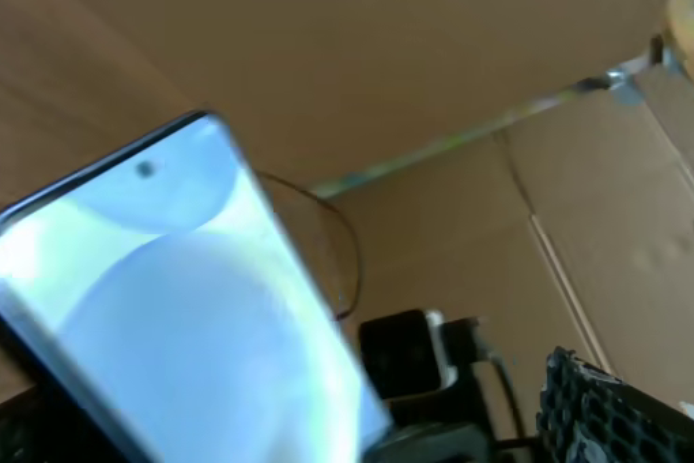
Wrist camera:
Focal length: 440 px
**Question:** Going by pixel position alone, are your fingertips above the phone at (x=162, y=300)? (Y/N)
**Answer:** N

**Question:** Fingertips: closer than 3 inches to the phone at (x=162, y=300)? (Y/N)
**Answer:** Y

